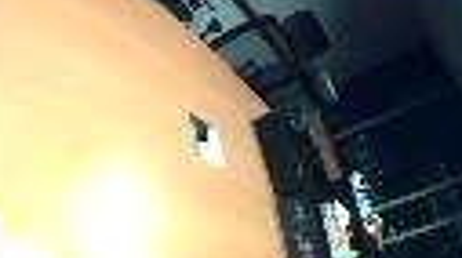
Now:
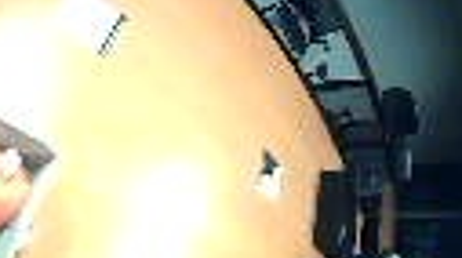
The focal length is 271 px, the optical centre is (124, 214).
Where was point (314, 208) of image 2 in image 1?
[262, 158]
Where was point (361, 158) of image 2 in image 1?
[280, 98]
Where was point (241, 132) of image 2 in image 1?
[159, 105]
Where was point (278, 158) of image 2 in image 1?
[208, 119]
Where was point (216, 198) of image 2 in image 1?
[158, 184]
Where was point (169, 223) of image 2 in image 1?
[112, 238]
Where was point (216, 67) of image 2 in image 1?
[101, 38]
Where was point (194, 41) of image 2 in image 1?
[66, 17]
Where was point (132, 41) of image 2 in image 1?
out of view
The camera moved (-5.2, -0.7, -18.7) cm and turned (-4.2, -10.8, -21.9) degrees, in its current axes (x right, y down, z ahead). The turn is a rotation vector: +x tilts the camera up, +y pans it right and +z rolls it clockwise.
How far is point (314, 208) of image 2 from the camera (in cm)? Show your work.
In image 1: (262, 158)
Lens distortion: too large to triangulate
Depth by eye ~ 118.8 cm
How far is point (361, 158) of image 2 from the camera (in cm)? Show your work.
In image 1: (280, 98)
Lens distortion: too large to triangulate
Depth by eye ~ 231.6 cm
